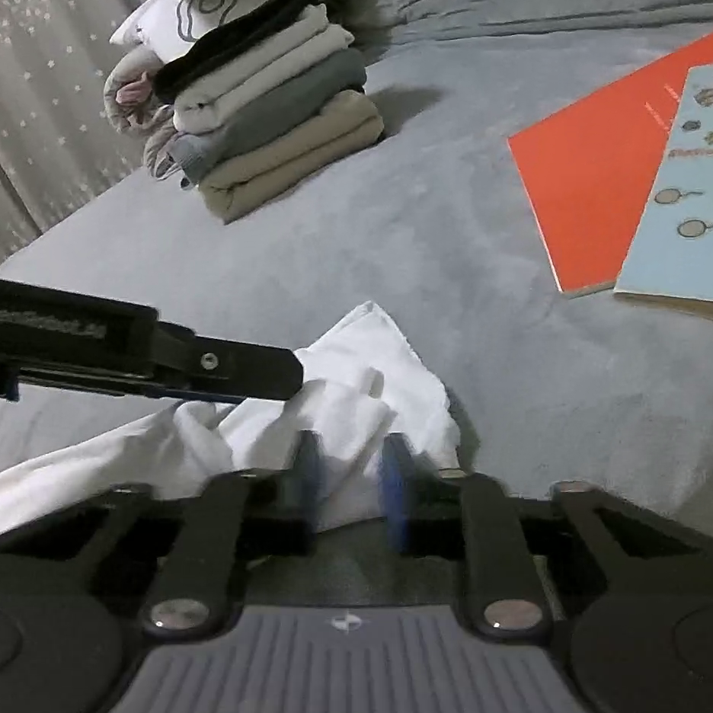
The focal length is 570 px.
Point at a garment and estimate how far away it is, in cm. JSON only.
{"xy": [347, 123], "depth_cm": 50.5}
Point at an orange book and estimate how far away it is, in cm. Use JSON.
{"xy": [589, 203], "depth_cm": 22.6}
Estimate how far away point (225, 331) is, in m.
0.307
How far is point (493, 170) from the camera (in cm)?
30.4
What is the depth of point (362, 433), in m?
0.156
